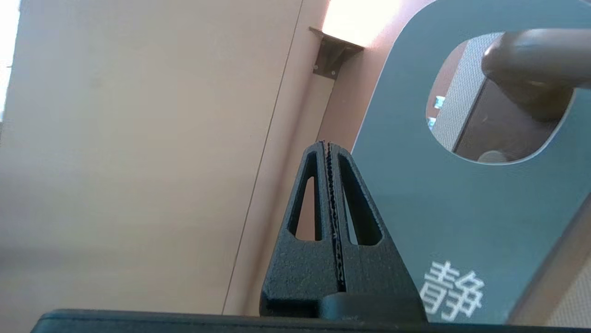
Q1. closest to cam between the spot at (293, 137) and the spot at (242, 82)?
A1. spot at (242, 82)

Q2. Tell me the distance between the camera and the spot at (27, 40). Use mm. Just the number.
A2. 337

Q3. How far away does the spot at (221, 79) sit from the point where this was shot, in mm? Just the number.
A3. 426

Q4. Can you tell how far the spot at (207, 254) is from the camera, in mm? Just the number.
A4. 530

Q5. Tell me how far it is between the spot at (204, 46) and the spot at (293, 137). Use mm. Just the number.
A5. 206

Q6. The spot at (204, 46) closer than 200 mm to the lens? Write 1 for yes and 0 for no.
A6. 0

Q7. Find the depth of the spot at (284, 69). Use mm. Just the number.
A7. 453

